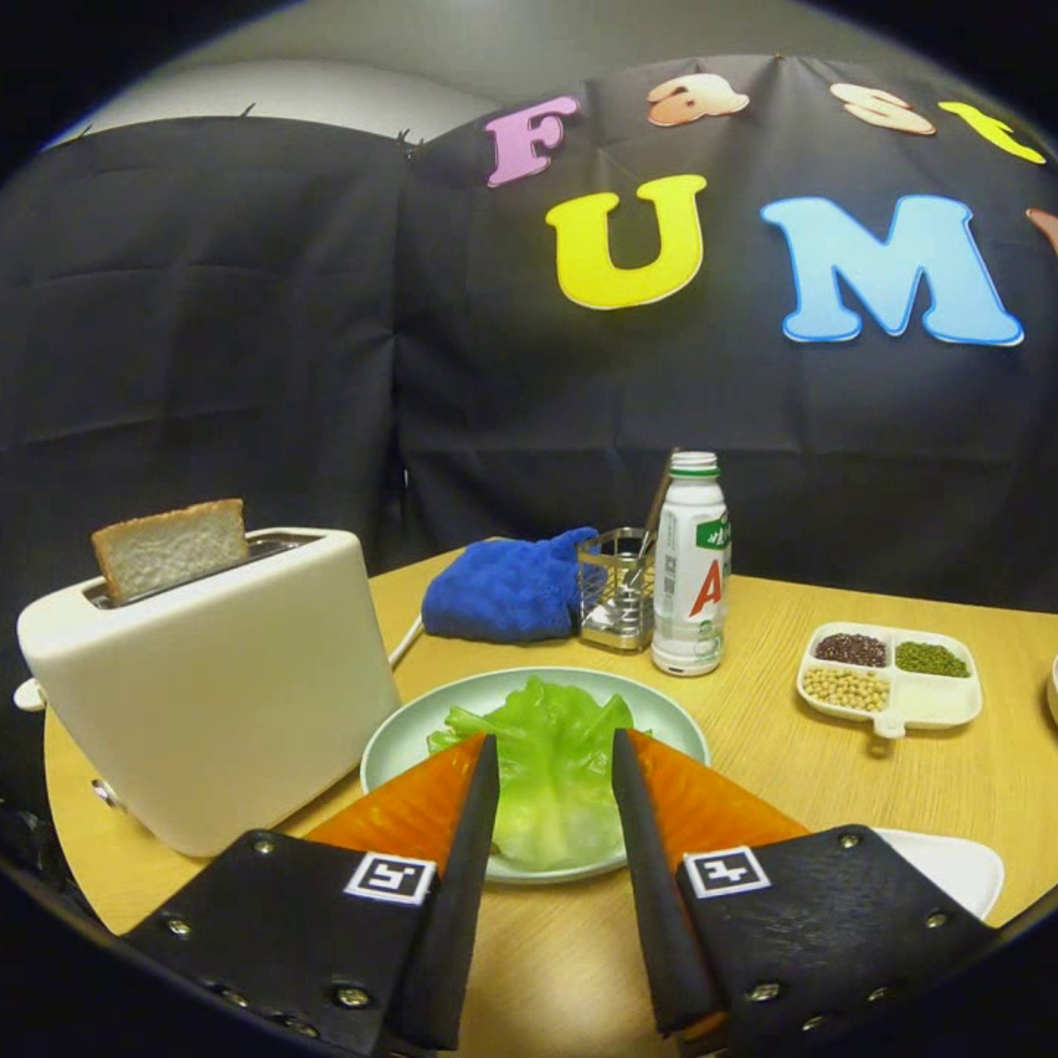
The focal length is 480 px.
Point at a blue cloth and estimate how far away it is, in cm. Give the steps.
Pixel: (501, 597)
Edge pixels: (424, 599), (576, 582)
Size in the image = √((576 - 424)² + (599 - 582)²) = 153 px
Physical size ≈ 15.8 cm
Depth = focal length × physical size / size in the image = 480 × 15.8 / 153 = 49.6 cm
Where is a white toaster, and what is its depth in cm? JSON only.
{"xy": [213, 681], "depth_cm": 17.9}
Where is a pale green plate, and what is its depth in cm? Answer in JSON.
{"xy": [397, 747], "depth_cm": 27.2}
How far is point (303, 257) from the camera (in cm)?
76.4
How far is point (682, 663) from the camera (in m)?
0.384
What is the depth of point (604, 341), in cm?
71.7
